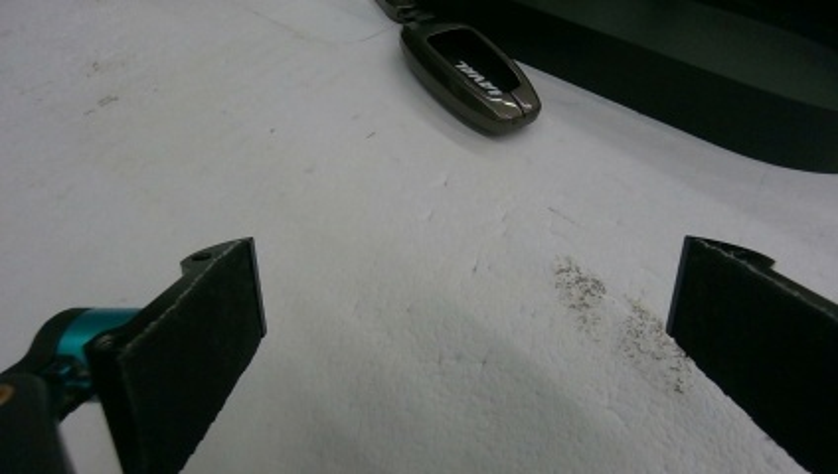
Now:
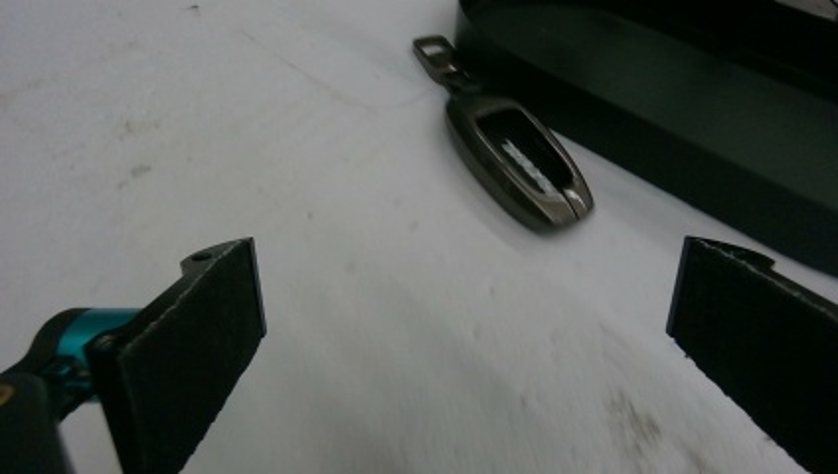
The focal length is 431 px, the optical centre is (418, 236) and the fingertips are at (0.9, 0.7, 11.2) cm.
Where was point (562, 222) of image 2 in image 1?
[512, 120]
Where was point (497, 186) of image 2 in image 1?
[450, 96]
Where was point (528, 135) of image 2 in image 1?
[479, 53]
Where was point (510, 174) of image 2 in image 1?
[462, 83]
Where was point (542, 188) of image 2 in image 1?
[492, 95]
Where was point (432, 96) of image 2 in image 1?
[389, 32]
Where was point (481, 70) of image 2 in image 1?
[434, 5]
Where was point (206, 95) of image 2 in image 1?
[172, 38]
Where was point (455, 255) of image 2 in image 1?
[411, 157]
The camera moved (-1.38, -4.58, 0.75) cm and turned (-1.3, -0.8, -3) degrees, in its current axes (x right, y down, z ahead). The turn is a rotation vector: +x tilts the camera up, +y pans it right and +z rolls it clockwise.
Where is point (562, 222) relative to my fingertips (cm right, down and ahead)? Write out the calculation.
Match in image 1: (512, 120)
Lens distortion: small
With the camera's turn undone = (512, 120) rotated by (1.3, 0.8, 3) degrees = (525, 114)
Disparity in y = 114 - 222 = -108 px
Pixels from centre = 114 - 236 = -122 px
Depth = (focal length · move down - pixels from centre · move ahead) / disparity = (431 · (-4.58) - (-122) · 0.75) / (-108) = (-1973.98 - (-91.5)) / (-108) = -1882.48 / (-108) = 17.4 cm
Right of the camera = (x - centre x) · depth / focal length = (562 - 418) · 17.4 / 431 = 5.8 cm
Down from the camera = (y - centre y) · depth / focal length = (222 - 236) · 17.4 / 431 = -0.6 cm
From the fingertips = (right, down, depth) - fingertips = (5.8, -0.6, 17.4) - (0.9, 0.7, 11.2) = (4.9, -1.3, 6.2) cm
Between the fingers? no
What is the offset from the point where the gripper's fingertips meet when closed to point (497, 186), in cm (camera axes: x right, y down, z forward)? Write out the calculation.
Match in image 1: (450, 96)
Lens distortion: small
With the camera's turn undone = (450, 96) rotated by (1.3, 0.8, 3) degrees = (464, 87)
Disparity in y = 87 - 186 = -99 px
Pixels from centre = 87 - 236 = -149 px
Depth = (focal length · move down - pixels from centre · move ahead) / disparity = (431 · (-4.58) - (-149) · 0.75) / (-99) = (-1973.98 - (-111.75)) / (-99) = -1862.23 / (-99) = 18.8 cm
Right of the camera = (x - centre x) · depth / focal length = (497 - 418) · 18.8 / 431 = 3.4 cm
Down from the camera = (y - centre y) · depth / focal length = (186 - 236) · 18.8 / 431 = -2.2 cm
From the fingertips = (right, down, depth) - fingertips = (3.4, -2.2, 18.8) - (0.9, 0.7, 11.2) = (2.5, -2.9, 7.6) cm
Between the fingers? no
